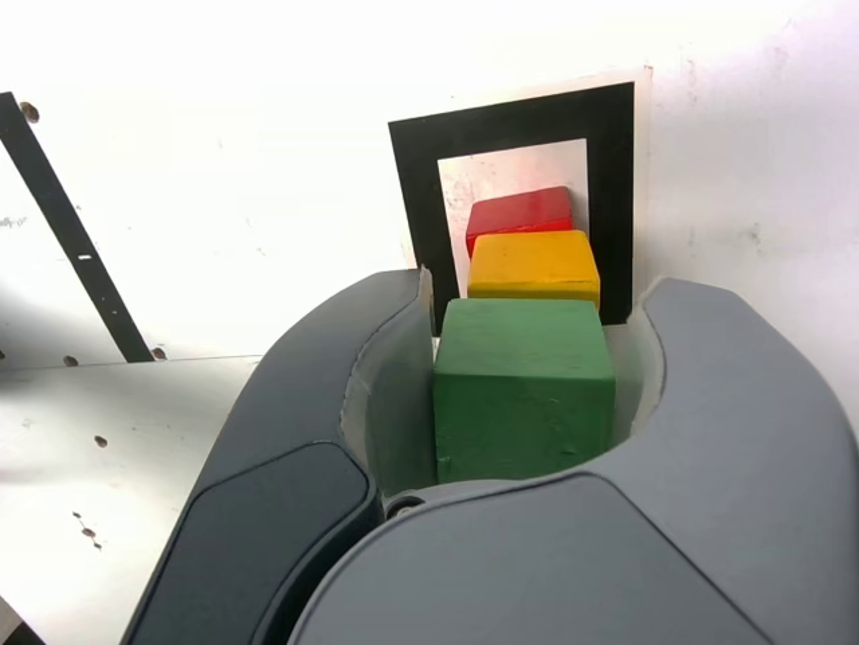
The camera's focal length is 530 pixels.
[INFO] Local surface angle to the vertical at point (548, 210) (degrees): 1 degree
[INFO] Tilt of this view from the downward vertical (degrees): 32 degrees
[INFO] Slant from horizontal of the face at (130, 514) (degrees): 0 degrees
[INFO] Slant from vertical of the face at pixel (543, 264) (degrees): 1 degree
